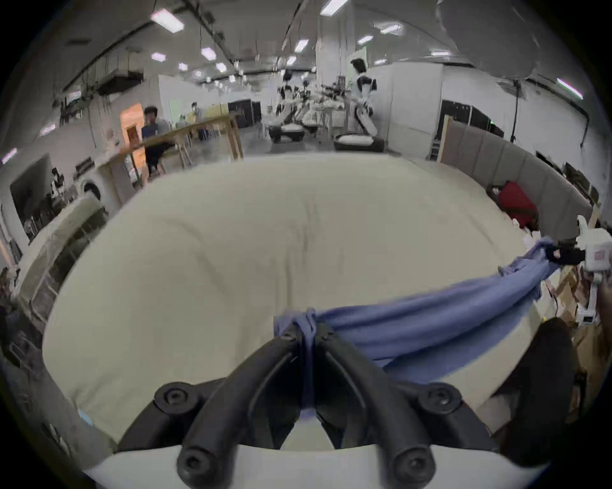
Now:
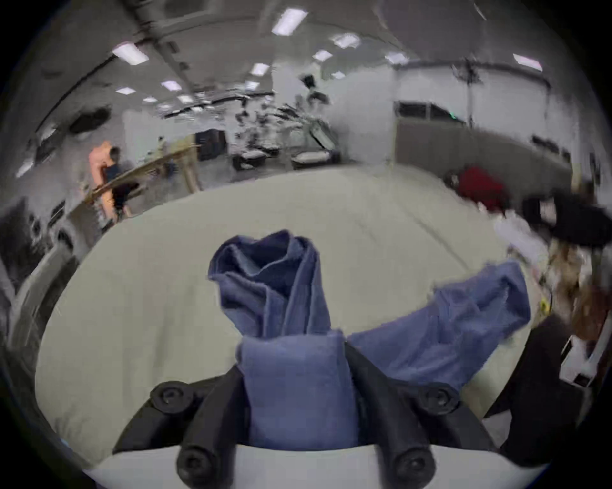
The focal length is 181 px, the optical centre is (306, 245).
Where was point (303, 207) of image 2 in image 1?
[376, 186]
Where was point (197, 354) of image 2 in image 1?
[325, 296]
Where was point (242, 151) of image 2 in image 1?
[281, 123]
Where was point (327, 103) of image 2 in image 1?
[375, 89]
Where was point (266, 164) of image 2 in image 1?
[304, 140]
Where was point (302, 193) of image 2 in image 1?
[370, 174]
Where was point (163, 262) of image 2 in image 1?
[248, 214]
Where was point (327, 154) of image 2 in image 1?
[370, 139]
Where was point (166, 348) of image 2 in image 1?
[285, 292]
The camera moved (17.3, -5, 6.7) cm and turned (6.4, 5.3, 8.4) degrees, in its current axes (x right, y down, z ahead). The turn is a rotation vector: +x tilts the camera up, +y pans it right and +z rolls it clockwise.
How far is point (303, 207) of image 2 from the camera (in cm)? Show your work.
Same point in image 1: (376, 186)
Lens distortion: too large to triangulate
Depth by eye ≈ 56.6 cm
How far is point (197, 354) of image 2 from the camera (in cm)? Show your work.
Same point in image 1: (325, 296)
Lens distortion: too large to triangulate
Depth by eye ≈ 19.6 cm
